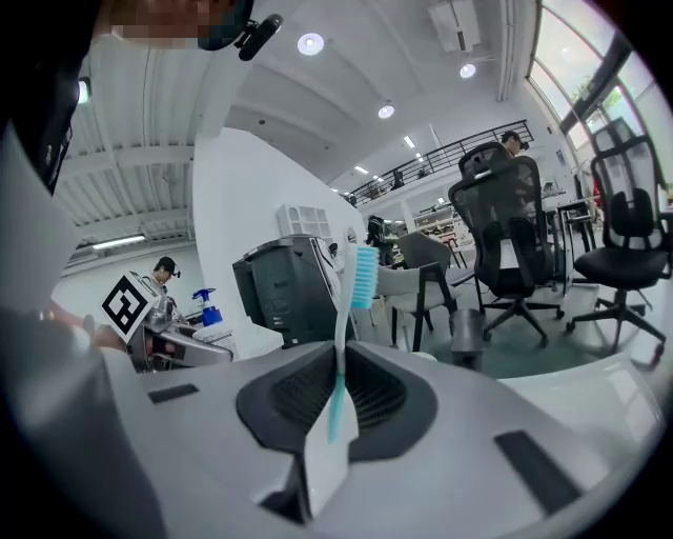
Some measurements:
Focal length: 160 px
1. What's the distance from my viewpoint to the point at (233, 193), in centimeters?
201cm
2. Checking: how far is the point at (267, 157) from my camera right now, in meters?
2.67m
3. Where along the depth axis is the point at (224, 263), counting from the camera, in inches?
47in
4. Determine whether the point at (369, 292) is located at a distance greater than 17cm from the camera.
no
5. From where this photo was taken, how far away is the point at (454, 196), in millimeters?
763mm
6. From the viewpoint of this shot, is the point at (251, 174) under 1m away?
no
